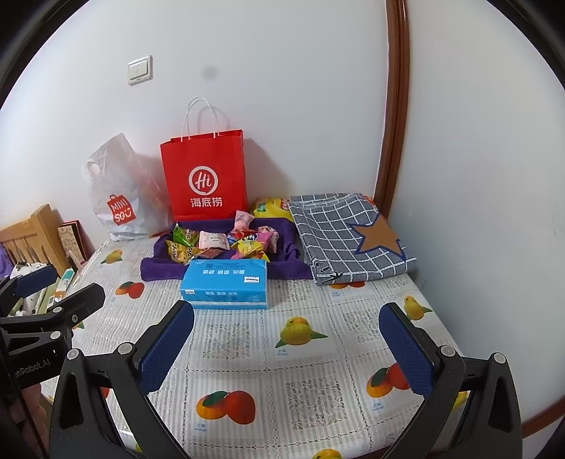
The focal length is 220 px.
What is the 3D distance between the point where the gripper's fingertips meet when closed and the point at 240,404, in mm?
225

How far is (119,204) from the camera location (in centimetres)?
49.5

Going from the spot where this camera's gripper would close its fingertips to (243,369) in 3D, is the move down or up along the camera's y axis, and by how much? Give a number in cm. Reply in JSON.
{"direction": "down", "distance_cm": 15.5}

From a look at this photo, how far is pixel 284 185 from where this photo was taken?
699mm

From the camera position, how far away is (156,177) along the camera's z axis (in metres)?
0.611

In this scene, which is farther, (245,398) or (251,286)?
(251,286)

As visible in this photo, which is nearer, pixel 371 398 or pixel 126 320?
pixel 371 398

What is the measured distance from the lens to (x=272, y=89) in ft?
1.700

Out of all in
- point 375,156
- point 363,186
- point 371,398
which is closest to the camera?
point 371,398

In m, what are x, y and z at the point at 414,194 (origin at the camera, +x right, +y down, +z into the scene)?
(0.393, -0.143, 0.579)

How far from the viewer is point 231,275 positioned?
0.375m

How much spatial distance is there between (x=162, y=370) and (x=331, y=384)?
275 mm

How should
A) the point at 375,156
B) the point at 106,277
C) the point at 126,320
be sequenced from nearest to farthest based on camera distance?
the point at 126,320 < the point at 106,277 < the point at 375,156

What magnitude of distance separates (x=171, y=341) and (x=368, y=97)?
2.470 ft

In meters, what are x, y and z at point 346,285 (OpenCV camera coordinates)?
(0.124, 0.096, 0.440)

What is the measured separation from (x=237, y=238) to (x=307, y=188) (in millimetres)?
307

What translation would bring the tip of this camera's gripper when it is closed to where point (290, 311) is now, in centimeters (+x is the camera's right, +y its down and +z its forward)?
(0.4, 9.4, 25.5)

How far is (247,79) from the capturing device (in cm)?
49.0

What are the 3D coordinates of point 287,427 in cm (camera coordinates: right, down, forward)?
(0.0, 24.5, 20.6)

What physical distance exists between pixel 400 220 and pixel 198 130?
71.1 cm

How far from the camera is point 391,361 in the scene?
28.4cm

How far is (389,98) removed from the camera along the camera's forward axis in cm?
53.3

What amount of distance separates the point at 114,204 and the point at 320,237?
0.607m

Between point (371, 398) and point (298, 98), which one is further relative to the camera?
point (298, 98)

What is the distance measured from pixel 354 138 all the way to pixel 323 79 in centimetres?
22.0

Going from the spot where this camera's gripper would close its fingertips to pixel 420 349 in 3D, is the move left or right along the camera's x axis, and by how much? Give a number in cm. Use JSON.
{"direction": "right", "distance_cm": 5.1}

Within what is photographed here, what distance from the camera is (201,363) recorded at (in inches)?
10.98
